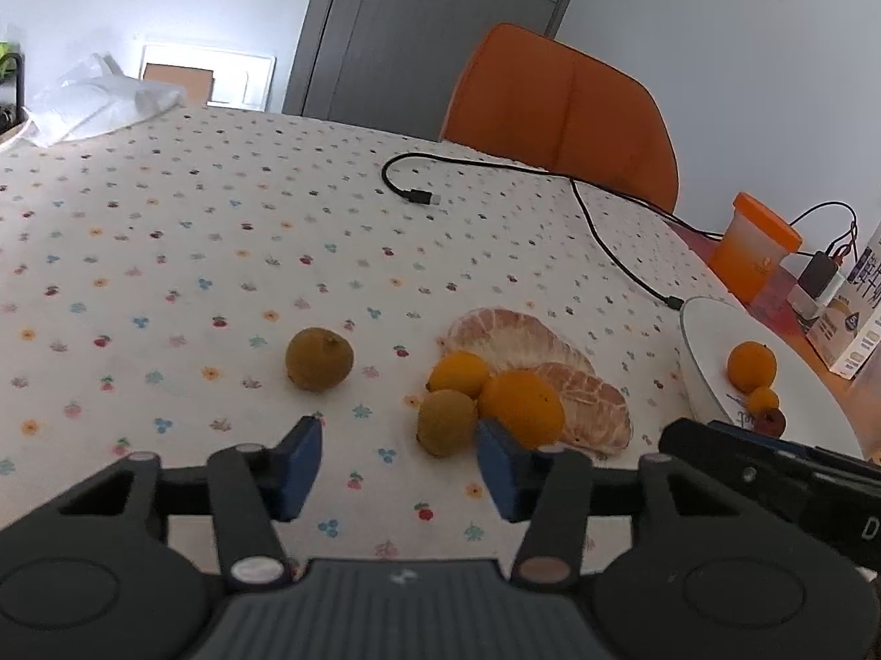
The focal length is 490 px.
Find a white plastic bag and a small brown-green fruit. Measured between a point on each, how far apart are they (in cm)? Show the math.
White plastic bag: at (95, 101), depth: about 30.0 cm
Small brown-green fruit: at (317, 359), depth: about 19.2 cm
Offset across the image: about 27.4 cm
Depth offset = 30.0 - 19.2 = 10.8 cm
Total distance = sqrt(offset across the image^2 + depth offset^2) = sqrt(27.4^2 + 10.8^2) = 29.5 cm
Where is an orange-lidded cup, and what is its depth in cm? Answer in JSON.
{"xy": [757, 240], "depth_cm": 44.5}
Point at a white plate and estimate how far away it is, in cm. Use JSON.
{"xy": [713, 327], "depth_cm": 32.1}
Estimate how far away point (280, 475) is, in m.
0.097
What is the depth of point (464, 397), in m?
0.195
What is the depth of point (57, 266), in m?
0.205
